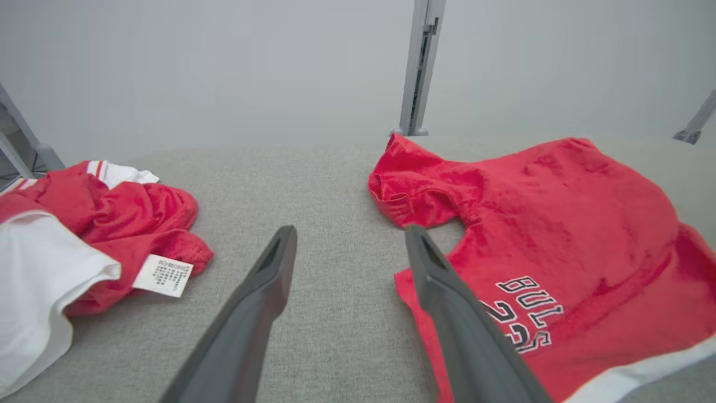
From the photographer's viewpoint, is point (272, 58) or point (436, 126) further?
point (436, 126)

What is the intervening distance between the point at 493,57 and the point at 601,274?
2.178 feet

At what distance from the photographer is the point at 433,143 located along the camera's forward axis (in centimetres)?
41.9

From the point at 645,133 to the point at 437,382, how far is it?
4.035 feet

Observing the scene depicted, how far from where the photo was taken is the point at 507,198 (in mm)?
233

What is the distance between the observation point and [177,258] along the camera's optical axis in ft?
0.68

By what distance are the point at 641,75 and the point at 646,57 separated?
0.171 feet

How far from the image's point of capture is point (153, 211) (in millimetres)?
255

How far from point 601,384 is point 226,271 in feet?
0.88

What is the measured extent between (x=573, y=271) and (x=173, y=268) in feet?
0.93

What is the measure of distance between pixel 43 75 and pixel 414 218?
87.5 centimetres

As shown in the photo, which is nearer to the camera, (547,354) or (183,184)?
(547,354)

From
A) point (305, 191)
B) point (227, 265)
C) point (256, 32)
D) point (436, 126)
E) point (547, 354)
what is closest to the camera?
point (547, 354)

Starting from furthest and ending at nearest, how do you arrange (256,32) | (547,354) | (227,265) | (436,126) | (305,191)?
1. (436,126)
2. (256,32)
3. (305,191)
4. (227,265)
5. (547,354)

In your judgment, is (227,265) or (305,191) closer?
(227,265)

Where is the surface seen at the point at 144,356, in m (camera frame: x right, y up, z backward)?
(-0.134, -0.105, -0.173)

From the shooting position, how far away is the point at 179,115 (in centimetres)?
69.2

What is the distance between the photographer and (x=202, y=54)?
0.61 meters

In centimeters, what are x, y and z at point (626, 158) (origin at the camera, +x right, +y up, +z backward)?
(40.4, 5.3, -39.6)

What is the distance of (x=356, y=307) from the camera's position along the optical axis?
0.20 m

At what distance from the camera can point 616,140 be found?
45.9 cm

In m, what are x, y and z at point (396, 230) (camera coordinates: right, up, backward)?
(0.038, -0.034, -0.255)

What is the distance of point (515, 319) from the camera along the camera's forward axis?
0.17 metres
